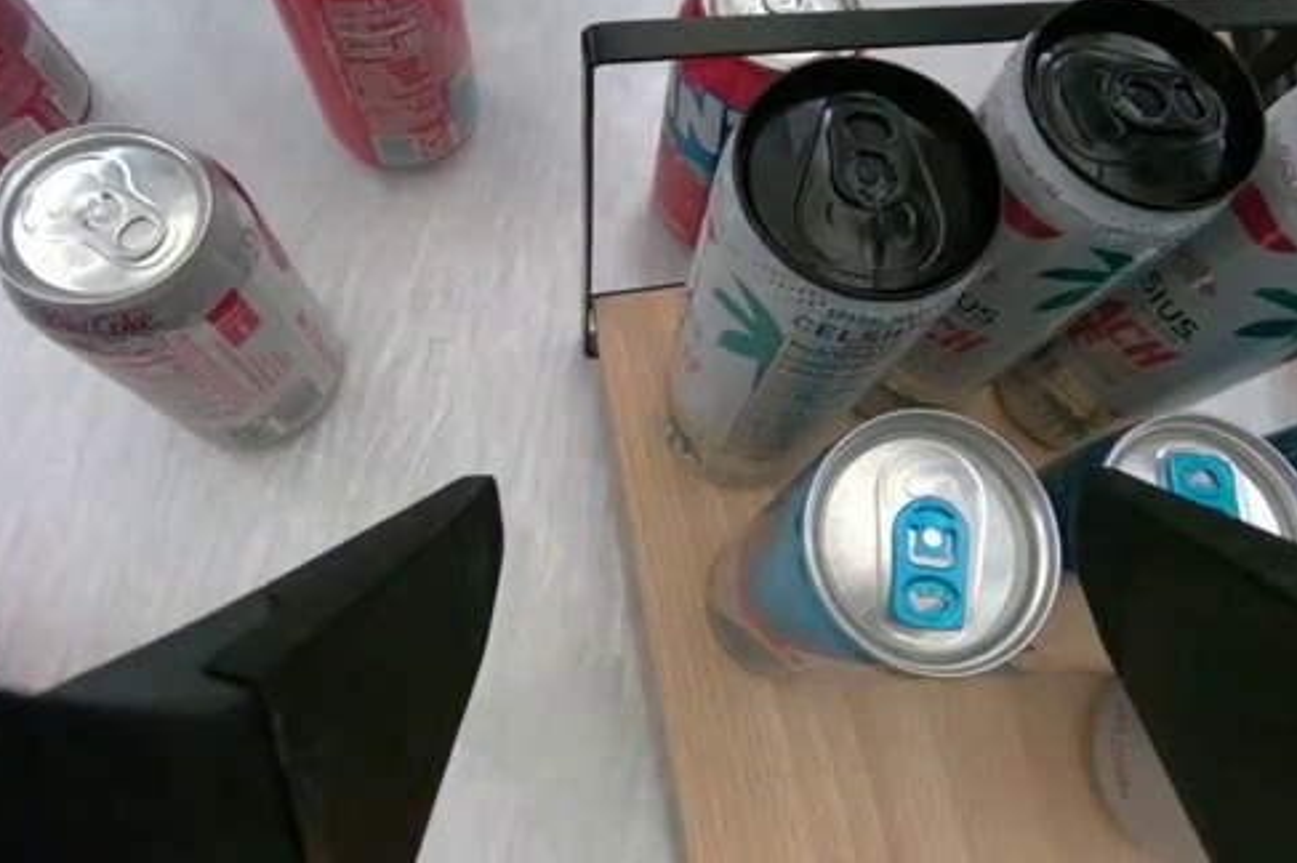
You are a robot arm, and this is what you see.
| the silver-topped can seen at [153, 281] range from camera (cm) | 22.0 |
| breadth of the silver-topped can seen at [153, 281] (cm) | 6.5 |
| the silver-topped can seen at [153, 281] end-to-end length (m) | 0.122 |
